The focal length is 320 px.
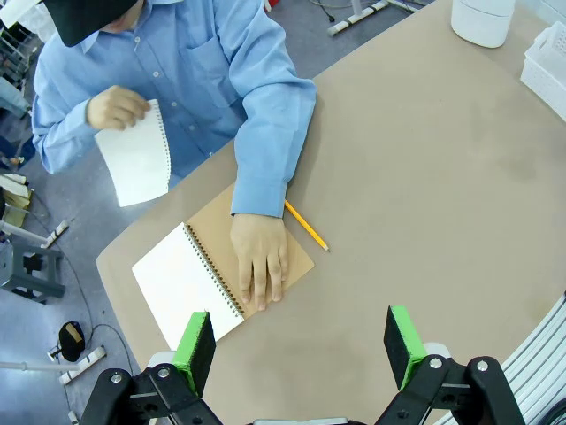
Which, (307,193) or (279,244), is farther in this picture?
(307,193)

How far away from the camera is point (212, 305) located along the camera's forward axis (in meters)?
0.50

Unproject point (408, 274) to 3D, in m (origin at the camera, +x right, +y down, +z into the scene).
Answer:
(0.184, 0.085, 0.440)

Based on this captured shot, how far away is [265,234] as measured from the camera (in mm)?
480

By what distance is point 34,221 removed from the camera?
6.953 ft

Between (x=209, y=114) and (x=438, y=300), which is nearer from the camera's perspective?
(x=438, y=300)

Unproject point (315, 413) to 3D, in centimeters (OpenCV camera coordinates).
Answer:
(4.9, 29.2, 41.3)

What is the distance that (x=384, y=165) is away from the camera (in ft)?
1.64

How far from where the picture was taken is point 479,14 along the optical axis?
0.44 meters

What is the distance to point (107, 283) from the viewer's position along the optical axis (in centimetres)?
59.0

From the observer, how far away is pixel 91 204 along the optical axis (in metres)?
1.92

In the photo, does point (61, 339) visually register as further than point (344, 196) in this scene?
Yes

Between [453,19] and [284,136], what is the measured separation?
0.47m

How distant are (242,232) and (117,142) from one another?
27.5cm

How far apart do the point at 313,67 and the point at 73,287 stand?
80.77 inches

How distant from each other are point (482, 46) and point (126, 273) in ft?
2.88

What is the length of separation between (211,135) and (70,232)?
188.9cm

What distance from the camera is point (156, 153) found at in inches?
20.13

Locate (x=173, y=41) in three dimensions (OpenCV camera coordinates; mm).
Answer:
(-179, -288, 450)

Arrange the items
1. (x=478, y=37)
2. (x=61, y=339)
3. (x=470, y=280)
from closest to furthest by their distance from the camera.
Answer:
(x=470, y=280) → (x=478, y=37) → (x=61, y=339)

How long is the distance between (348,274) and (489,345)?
0.25m

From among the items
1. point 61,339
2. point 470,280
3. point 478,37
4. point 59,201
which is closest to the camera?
point 470,280

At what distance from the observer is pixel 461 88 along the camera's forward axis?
0.50 metres
